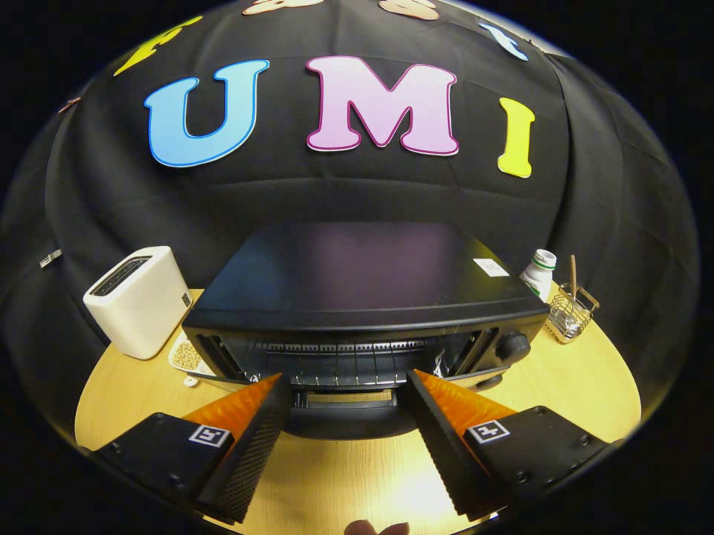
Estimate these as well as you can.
Question: Which is nearer to the camera, would you say: the spot at pixel (387, 292) or the spot at pixel (555, 297)?
Answer: spot at pixel (387, 292)

Question: Which object lies further away from the lens, the spot at pixel (499, 273) or the spot at pixel (293, 212)?
Answer: spot at pixel (293, 212)

Question: From the camera, how far is the spot at pixel (259, 176) in inches? Digits only.
Answer: 18.9

Question: Distance of the spot at pixel (548, 331) from the lens in inches? Digits only.
Answer: 14.7

